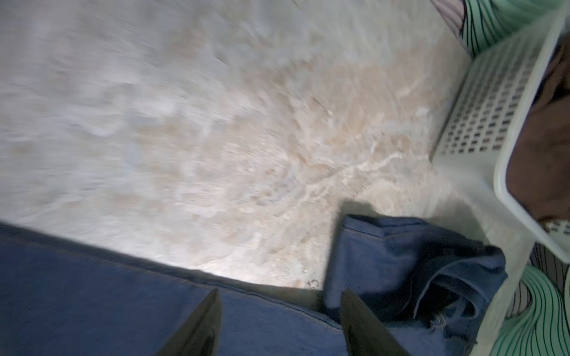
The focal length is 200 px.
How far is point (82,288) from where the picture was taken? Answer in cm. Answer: About 18.4 cm.
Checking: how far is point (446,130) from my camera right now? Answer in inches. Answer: It's 12.6 in away.
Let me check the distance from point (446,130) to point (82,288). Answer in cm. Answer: Around 49.6 cm, point to point.
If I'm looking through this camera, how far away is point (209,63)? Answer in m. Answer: Point (209,63) sits about 0.196 m away.
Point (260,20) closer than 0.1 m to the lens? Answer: no
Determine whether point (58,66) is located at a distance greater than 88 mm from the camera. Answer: yes
